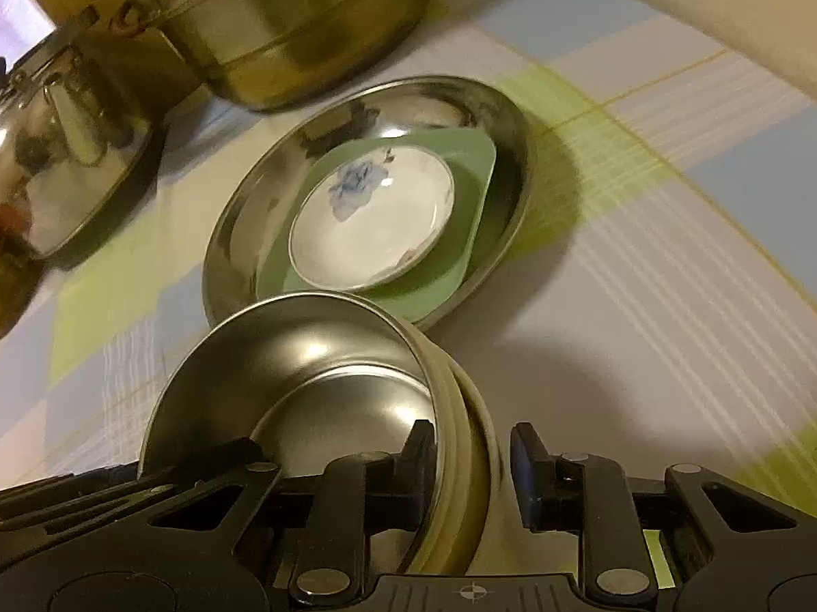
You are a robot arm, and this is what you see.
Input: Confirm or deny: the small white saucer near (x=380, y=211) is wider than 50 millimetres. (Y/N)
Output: Y
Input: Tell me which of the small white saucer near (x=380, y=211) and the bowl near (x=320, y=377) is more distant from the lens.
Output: small white saucer
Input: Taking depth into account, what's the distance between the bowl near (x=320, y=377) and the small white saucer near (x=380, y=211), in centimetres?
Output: 15.7
